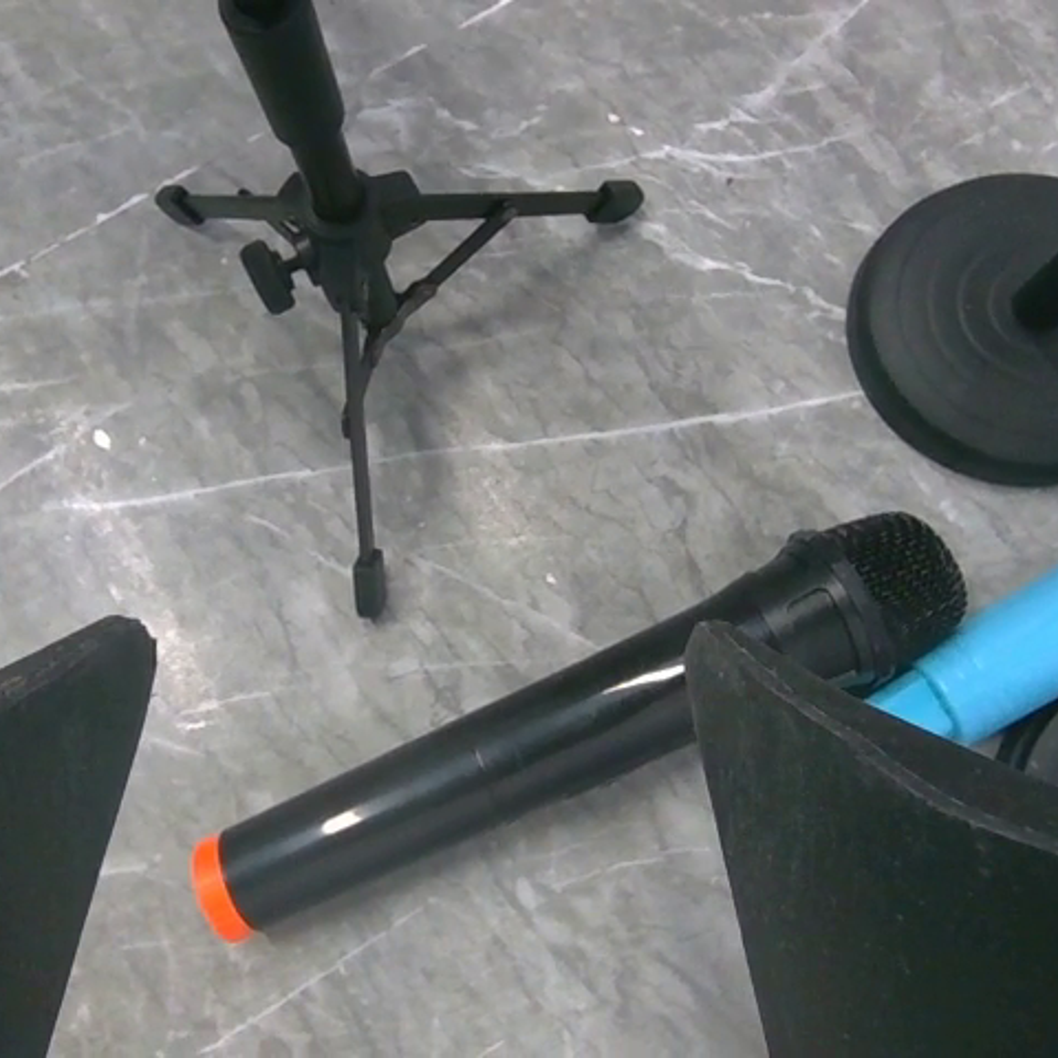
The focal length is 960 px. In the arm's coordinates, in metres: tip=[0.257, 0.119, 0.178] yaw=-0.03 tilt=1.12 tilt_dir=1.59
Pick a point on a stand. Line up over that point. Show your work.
Stand: pixel (342, 210)
Spot straight below the gripper: (477, 706)
Offset right in the image ≈ -0.031 m
Offset up in the image ≈ 0.128 m
Image right, in the arm's axes = (cos(yaw), sin(yaw)) = (cos(-0.03), sin(-0.03)) = (1.000, -0.030)
Image up, in the arm's axes = (-sin(yaw), cos(yaw)) = (0.030, 1.000)
Move = offset right × image right + offset up × image up = -0.031 × (1.000, -0.030) + 0.128 × (0.030, 1.000) = (-0.027, 0.129) m
Goal = tip + move = (0.257, 0.119) + (-0.027, 0.129) = (0.230, 0.248) m
Distance to move = √((-0.027)² + 0.129²) = 0.132 m
Lined up before moving (within 0.02 m)? 0.132 ≥ 0.02, so no
